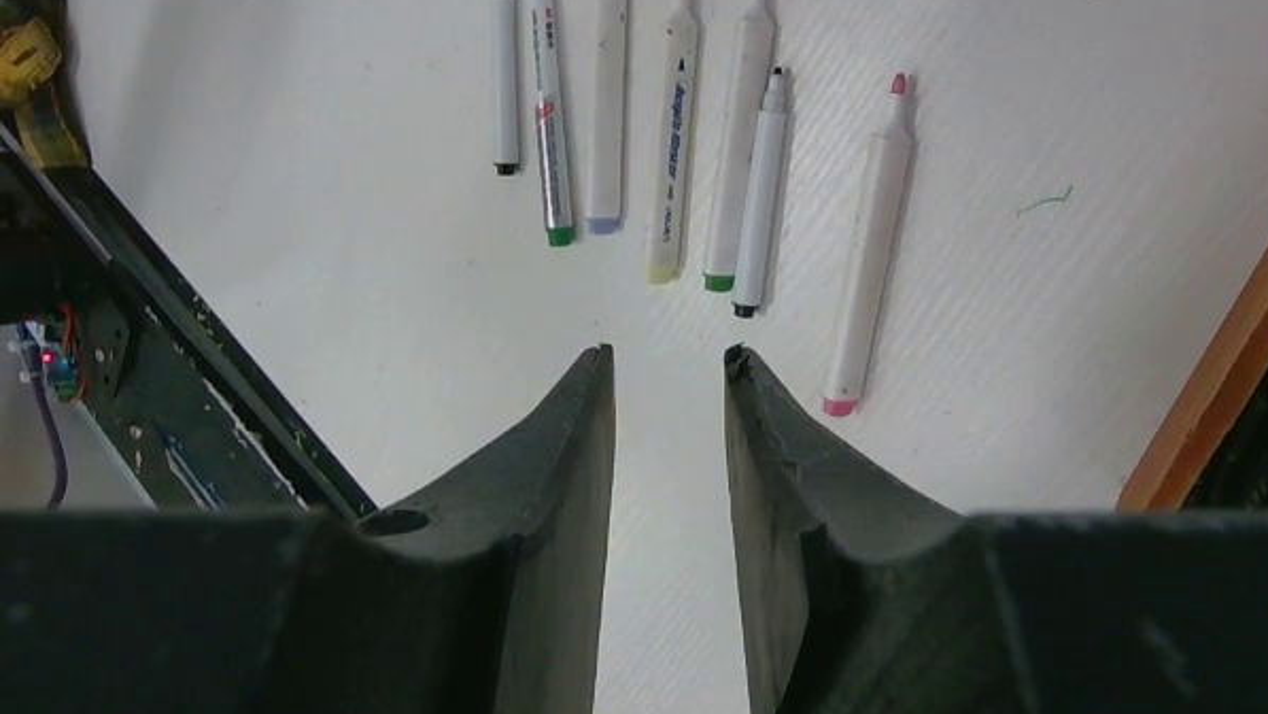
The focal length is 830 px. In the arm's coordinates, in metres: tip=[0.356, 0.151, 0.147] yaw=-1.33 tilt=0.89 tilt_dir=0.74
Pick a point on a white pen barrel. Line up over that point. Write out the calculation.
White pen barrel: at (772, 128)
Spot straight below the gripper: (884, 269)
Error right in the picture ≈ -0.039 m
Error up in the picture ≈ 0.044 m
Picture right, in the arm's axes = (cos(yaw), sin(yaw)) = (cos(-1.33), sin(-1.33)) = (0.238, -0.971)
Picture up, in the arm's axes = (-sin(yaw), cos(yaw)) = (0.971, 0.238)
Move = error right × picture right + error up × picture up = -0.039 × (0.238, -0.971) + 0.044 × (0.971, 0.238) = (0.033, 0.048) m
New position = tip + move = (0.356, 0.151) + (0.033, 0.048) = (0.389, 0.199) m
Distance to move = √(0.033² + 0.048²) = 0.058 m
Lined up before the move (within 0.02 m)? 0.058 ≥ 0.02, so no
